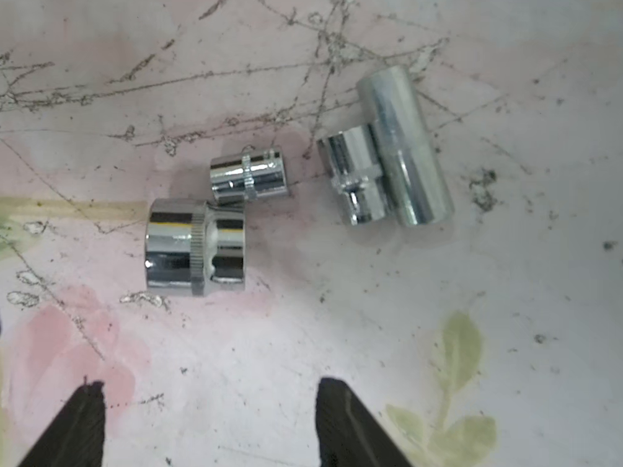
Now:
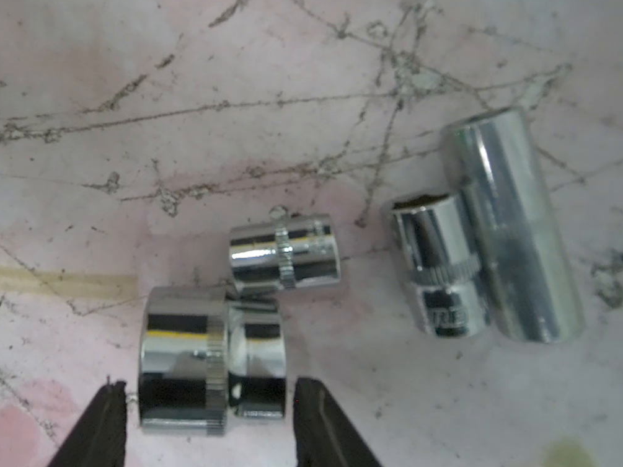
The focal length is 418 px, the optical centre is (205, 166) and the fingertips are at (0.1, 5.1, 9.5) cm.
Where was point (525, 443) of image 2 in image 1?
[429, 316]
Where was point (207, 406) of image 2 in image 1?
[191, 273]
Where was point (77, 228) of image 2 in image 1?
[103, 168]
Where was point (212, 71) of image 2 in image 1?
[201, 50]
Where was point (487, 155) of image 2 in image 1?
[381, 95]
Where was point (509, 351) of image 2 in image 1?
[414, 247]
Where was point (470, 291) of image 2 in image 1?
[372, 189]
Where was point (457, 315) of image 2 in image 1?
[364, 205]
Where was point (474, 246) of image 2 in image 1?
[377, 160]
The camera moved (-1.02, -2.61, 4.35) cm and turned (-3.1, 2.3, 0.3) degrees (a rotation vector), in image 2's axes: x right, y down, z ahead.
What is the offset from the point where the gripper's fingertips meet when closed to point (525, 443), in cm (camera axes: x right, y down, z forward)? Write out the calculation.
Same point in image 1: (429, 316)
Lens distortion: small
Without the rotation = (429, 316) rotated by (3.1, -2.3, -0.3) degrees = (405, 287)
Parallax in y = 287 - 443 = -156 px
Pixels from centre = 287 - 166 = 121 px
Depth = (focal length * move down - pixels from centre * move ahead) / parallax = (418 * (-2.61) - 121 * 4.35) / (-156) = (-1090.98 - 526.35) / (-156) = -1617.33 / (-156) = 10.4 cm
Right of the camera ≈ 8.0 cm
Down from the camera ≈ 6.4 cm
From the fingertips = (right, down, depth) - fingertips = (8.0, 6.4, 10.4) - (0.1, 5.1, 9.5) = (7.9, 1.3, 0.9) cm
If I closed now, would that point be between the fingertips? no
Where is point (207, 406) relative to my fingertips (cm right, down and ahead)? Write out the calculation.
Same point in image 1: (191, 273)
Lens distortion: small
Without the rotation = (191, 273) rotated by (3.1, -2.3, -0.3) degrees = (175, 250)
Parallax in y = 250 - 406 = -156 px
Pixels from centre = 250 - 166 = 84 px
Depth = (focal length * move down - pixels from centre * move ahead) / parallax = (418 * (-2.61) - 84 * 4.35) / (-156) = (-1090.98 - 365.4) / (-156) = -1456.38 / (-156) = 9.3 cm
Right of the camera ≈ 0.0 cm
Down from the camera ≈ 5.0 cm
From the fingertips = (right, down, depth) - fingertips = (0.0, 5.0, 9.3) - (0.1, 5.1, 9.5) = (-0.1, -0.1, -0.2) cm
If I closed now, would that point be between the fingertips? yes
